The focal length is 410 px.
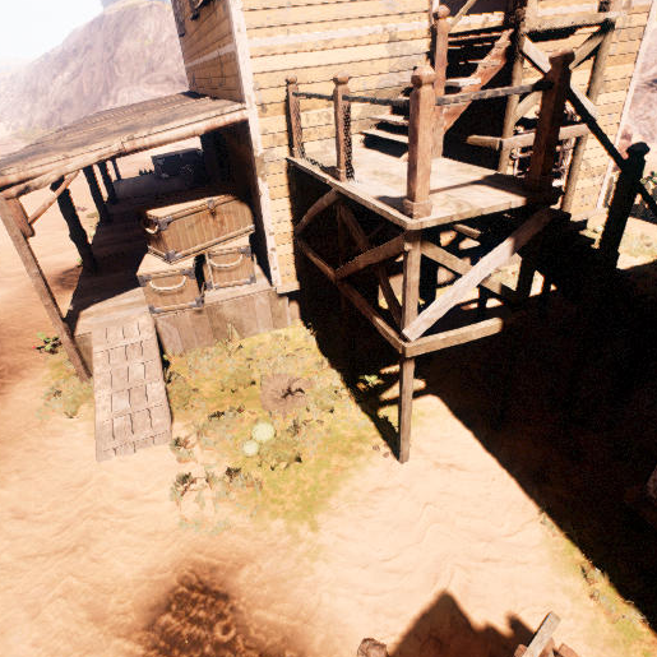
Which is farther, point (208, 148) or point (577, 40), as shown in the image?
point (208, 148)

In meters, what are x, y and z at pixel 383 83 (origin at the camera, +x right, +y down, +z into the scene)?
(0.90, -4.11, 6.71)

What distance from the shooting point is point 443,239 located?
8.85 meters

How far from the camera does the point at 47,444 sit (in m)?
6.16

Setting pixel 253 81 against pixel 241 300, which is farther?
pixel 241 300

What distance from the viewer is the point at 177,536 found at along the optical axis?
489cm

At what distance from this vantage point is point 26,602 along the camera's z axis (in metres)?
4.35

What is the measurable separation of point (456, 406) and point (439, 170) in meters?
3.45

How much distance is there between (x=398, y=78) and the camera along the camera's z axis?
267 inches

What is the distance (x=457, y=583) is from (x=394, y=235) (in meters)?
5.10

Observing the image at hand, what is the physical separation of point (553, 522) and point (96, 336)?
7.21 m

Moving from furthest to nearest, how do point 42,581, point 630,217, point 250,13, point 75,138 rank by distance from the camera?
point 630,217 > point 75,138 > point 250,13 > point 42,581

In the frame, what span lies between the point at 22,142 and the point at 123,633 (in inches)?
2379

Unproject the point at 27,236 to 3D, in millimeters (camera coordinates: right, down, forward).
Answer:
(-4527, -1382, 5724)

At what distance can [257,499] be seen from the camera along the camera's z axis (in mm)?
5262

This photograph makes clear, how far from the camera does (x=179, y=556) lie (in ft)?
15.4

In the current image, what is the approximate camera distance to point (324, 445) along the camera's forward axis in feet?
19.4

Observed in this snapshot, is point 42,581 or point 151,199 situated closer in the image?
point 42,581

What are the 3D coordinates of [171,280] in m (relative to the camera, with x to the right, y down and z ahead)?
(-2.82, -0.88, 7.07)

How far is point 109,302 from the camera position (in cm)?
783

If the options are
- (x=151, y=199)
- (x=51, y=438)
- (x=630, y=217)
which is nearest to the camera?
(x=51, y=438)

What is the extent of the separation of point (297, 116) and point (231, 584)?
249 inches

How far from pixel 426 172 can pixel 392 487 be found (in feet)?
12.4
